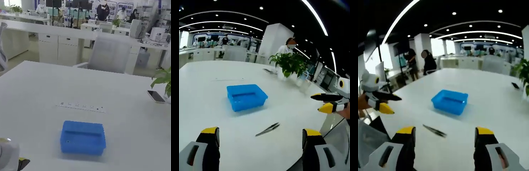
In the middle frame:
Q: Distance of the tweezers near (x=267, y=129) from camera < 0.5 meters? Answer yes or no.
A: yes
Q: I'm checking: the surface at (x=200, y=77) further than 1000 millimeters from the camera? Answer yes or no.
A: no
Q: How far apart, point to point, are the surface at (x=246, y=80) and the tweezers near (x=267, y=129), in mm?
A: approx. 393 millimeters
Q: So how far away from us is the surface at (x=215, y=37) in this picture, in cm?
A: approx. 351.0 centimeters
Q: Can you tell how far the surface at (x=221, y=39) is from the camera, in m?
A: approx. 3.876 meters
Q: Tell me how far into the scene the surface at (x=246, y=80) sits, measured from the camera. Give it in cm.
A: approx. 55.4 centimeters
